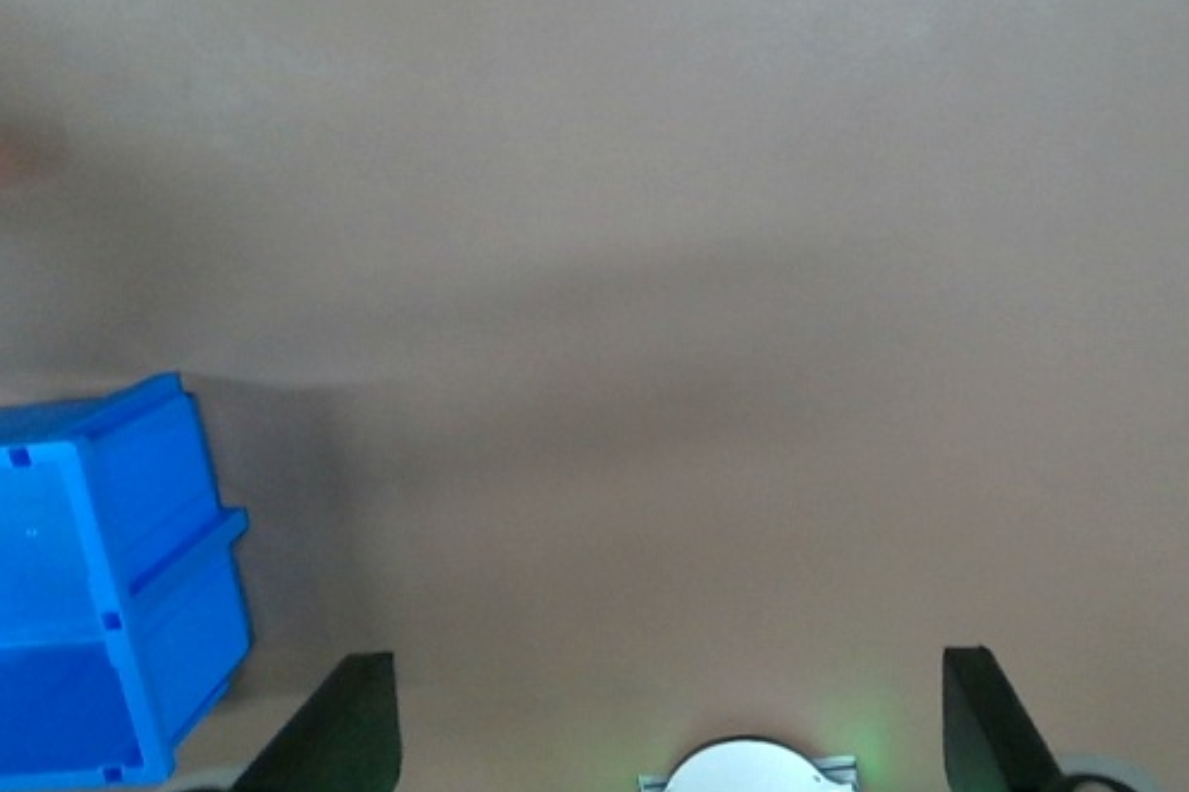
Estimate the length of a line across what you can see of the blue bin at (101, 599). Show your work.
Actual size ≈ 26.6 cm
Opposite edges: (105, 400), (105, 786)
Size in pixels = 786 - 400 = 386 px
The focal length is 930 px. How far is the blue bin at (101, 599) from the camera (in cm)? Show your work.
Distance = focal length · actual size / size in pixels = 930 · 26.6 / 386 = 64.1 cm
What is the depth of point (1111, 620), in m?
0.736
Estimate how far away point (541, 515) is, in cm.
73.1
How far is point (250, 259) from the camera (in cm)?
68.5
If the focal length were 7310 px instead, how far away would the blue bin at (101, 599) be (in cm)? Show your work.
Distance = focal length · actual size / size in pixels = 7310 · 26.6 / 386 = 503.7 cm
